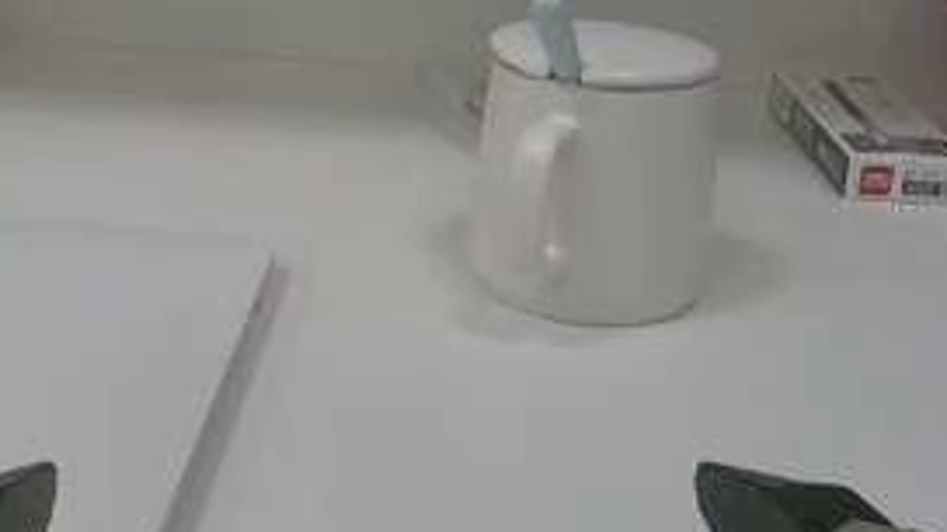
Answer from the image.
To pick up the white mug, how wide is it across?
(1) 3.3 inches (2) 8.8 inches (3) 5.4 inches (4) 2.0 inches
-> (1)
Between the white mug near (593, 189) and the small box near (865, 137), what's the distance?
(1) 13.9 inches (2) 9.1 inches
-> (2)
